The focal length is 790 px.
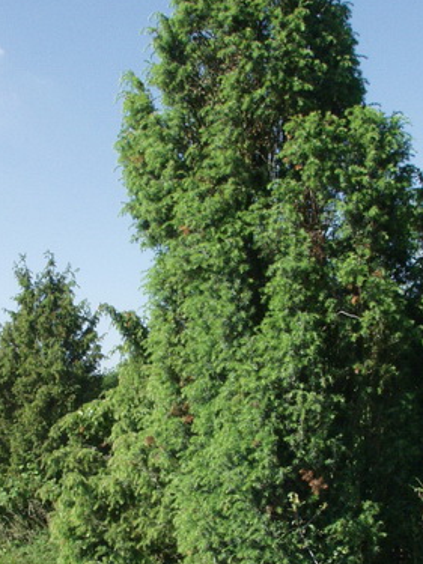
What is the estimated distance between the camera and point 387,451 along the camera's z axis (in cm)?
424

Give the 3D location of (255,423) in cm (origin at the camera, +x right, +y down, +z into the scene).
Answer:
(22, 72, 400)

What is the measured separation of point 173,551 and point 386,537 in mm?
2182

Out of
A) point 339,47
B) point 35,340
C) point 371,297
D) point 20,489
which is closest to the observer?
point 371,297

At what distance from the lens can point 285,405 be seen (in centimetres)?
406

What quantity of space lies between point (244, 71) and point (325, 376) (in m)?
1.93

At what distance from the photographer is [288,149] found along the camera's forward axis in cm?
463

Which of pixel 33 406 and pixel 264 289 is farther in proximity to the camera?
pixel 33 406

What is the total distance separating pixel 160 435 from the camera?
15.1ft

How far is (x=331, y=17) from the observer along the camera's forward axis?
5125 millimetres

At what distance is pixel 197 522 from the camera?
4.06 metres

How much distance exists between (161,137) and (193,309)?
120 centimetres

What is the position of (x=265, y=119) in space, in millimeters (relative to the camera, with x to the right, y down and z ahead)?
(318, -952, 4902)

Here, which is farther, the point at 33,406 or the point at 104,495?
the point at 33,406

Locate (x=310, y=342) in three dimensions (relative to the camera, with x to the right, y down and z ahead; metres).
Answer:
(0.52, 0.32, 4.17)

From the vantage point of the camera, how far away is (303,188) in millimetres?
4554

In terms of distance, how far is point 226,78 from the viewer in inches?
194

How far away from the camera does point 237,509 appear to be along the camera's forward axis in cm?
392

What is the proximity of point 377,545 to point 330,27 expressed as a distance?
3.10 metres

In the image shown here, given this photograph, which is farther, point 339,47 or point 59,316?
point 59,316

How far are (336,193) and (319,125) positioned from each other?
0.41m

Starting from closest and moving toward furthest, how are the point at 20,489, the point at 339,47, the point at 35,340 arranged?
1. the point at 339,47
2. the point at 20,489
3. the point at 35,340

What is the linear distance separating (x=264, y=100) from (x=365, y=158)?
0.75m
